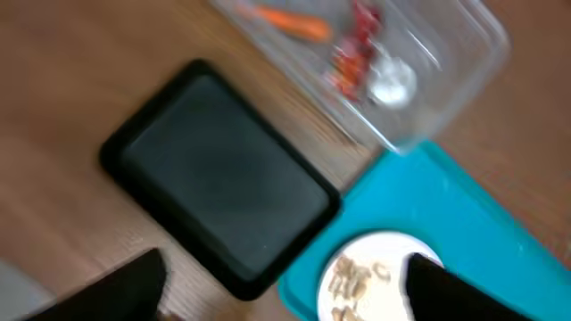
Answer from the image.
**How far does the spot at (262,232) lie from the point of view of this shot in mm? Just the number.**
397

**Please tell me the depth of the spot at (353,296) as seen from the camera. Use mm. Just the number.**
397

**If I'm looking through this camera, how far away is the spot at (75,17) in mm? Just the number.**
374

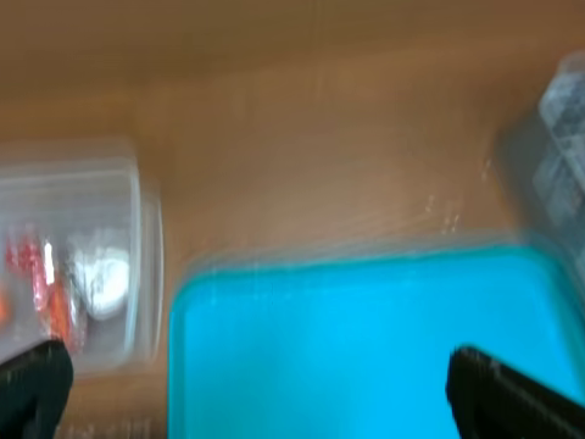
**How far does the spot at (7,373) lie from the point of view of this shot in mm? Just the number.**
69

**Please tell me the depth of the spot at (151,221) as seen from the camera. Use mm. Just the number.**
445

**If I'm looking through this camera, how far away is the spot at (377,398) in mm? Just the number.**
392

